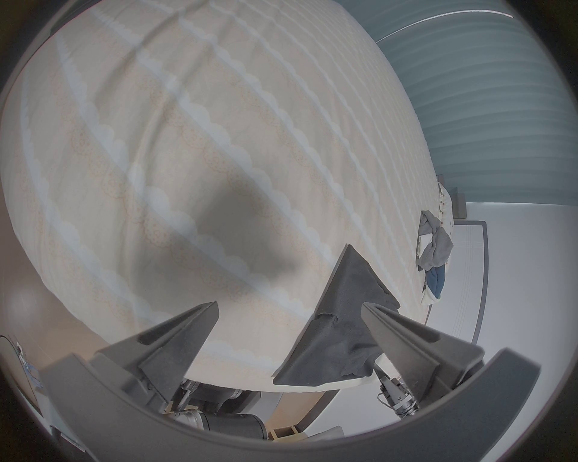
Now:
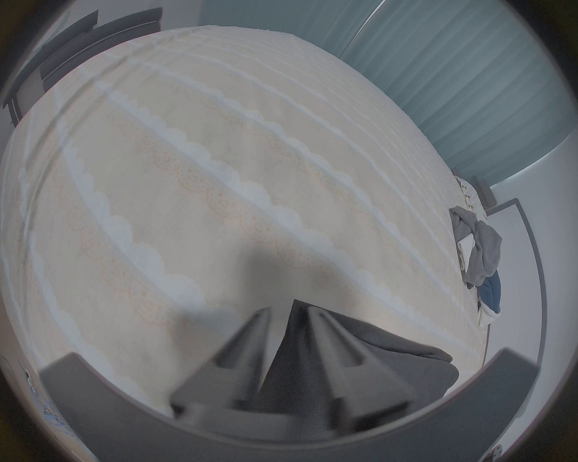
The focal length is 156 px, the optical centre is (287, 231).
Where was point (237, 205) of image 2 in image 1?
[333, 196]
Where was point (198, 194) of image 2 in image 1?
[319, 187]
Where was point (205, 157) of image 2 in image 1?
[320, 162]
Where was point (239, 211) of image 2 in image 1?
[334, 199]
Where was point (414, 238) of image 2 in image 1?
[393, 226]
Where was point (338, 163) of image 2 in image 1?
[370, 175]
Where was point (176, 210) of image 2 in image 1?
[311, 194]
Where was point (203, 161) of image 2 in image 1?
[319, 164]
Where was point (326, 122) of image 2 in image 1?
[369, 140]
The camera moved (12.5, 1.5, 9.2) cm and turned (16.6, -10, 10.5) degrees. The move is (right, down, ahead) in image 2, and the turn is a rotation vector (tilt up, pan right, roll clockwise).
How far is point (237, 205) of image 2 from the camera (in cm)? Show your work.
Same point in image 1: (333, 196)
Lens distortion: small
Without the rotation = (333, 196) rotated by (-16.6, 10, -10.5) degrees = (359, 230)
Parallax in x = 359 - 237 = 122 px
Pixels from centre = 359 - 287 = 72 px
Depth = (focal length * move right - pixels from centre * move ahead) / parallax = (156 * 12.5 - 72 * 9.2) / 122 = (1950 - 662.4) / 122 = 1287.6 / 122 = 10.6 cm
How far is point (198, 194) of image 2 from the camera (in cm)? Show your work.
Same point in image 1: (319, 187)
Lens distortion: too large to triangulate
Depth by eye ~ 9.3 cm
